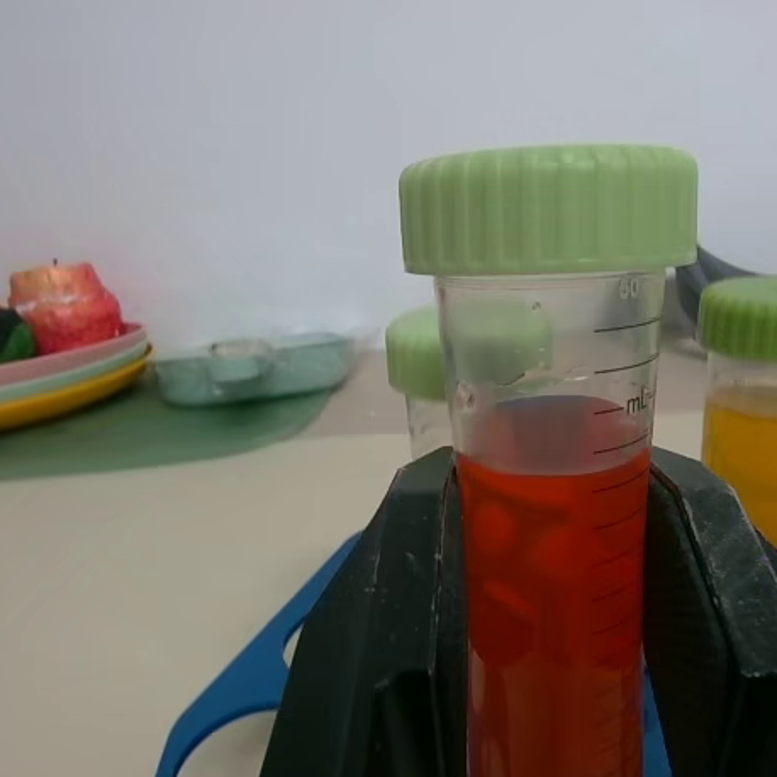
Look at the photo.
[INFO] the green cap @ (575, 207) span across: 1.2 centimeters
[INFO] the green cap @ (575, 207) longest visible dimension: 3.3 centimeters
